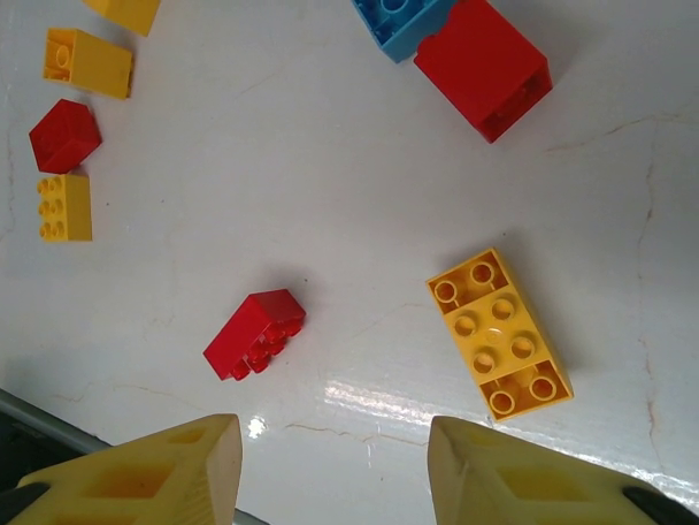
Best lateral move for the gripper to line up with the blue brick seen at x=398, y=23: right.
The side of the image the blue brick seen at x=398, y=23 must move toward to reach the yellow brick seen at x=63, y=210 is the left.
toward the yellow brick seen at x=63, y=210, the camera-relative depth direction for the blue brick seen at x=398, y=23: farther
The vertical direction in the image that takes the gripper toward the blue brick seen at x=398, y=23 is up.
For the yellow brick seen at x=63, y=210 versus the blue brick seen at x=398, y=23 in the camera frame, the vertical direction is down.
